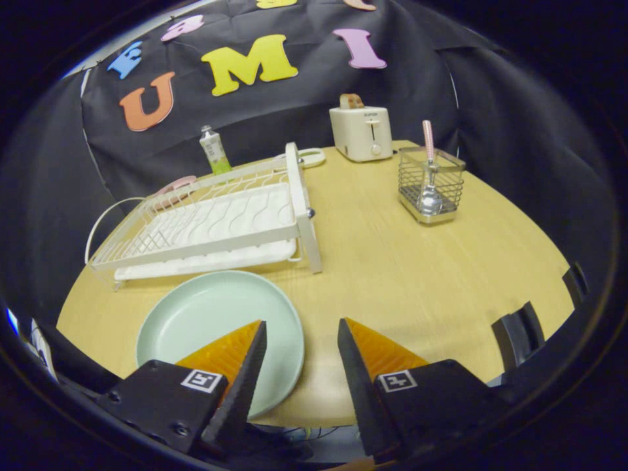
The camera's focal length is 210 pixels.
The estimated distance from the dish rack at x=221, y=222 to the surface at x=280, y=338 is 286 mm.
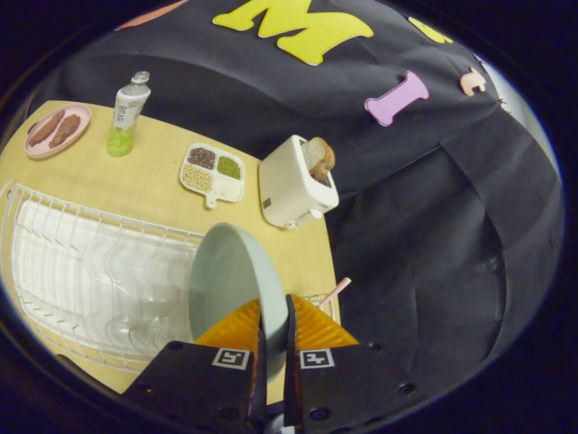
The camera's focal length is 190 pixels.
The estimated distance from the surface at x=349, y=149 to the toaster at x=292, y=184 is 433 mm.
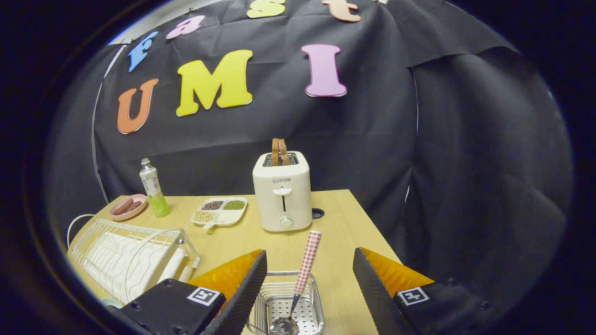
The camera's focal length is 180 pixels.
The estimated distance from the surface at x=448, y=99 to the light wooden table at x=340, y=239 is 648 mm.
